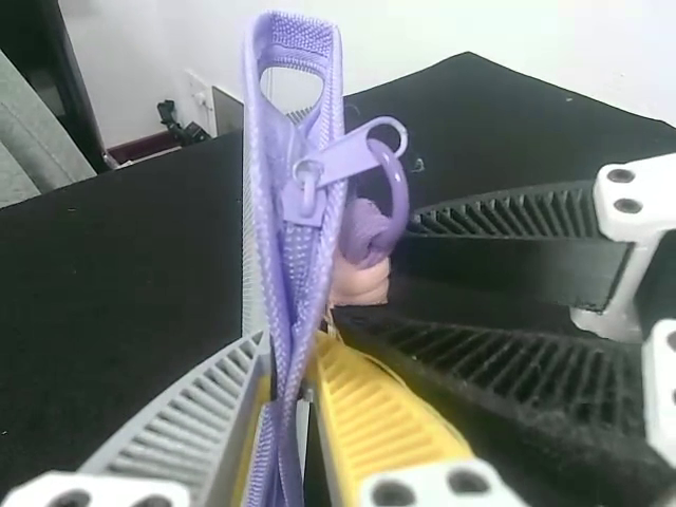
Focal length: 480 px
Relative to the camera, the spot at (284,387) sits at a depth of 5 in.
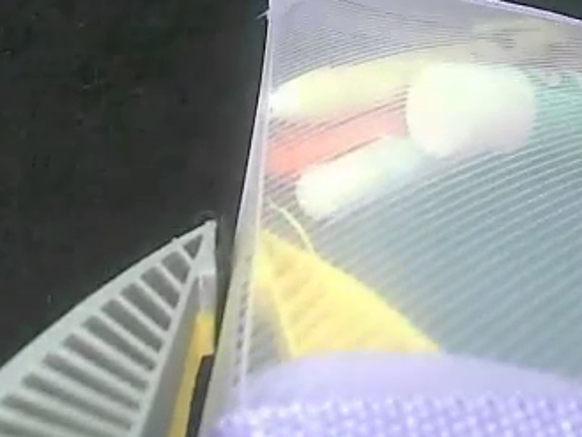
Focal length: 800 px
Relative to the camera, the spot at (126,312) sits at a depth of 4 in.
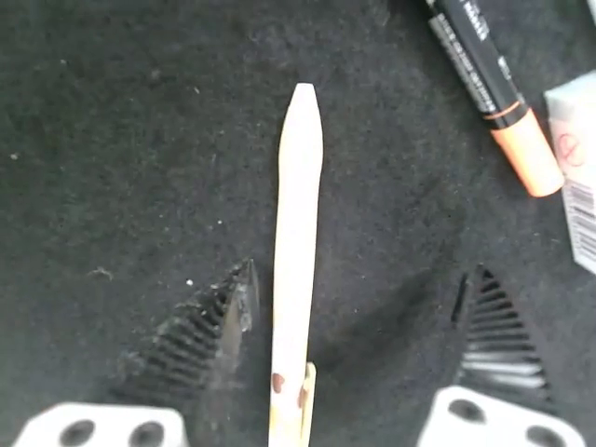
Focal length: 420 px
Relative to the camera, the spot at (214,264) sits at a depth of 5 in.
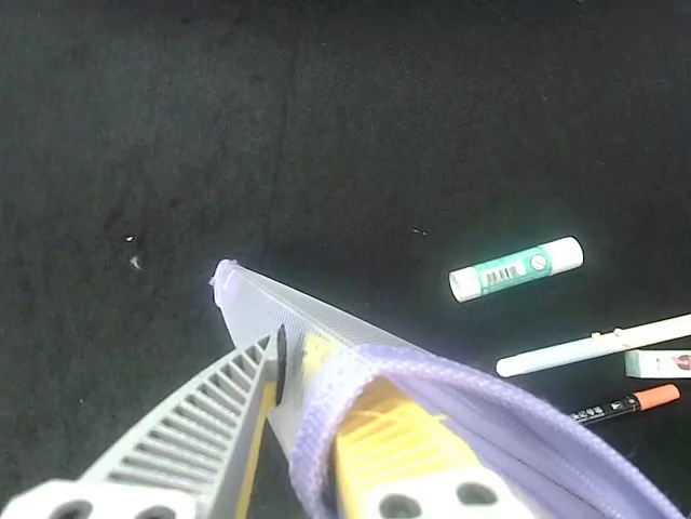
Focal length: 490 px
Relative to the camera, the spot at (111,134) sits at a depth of 13 in.
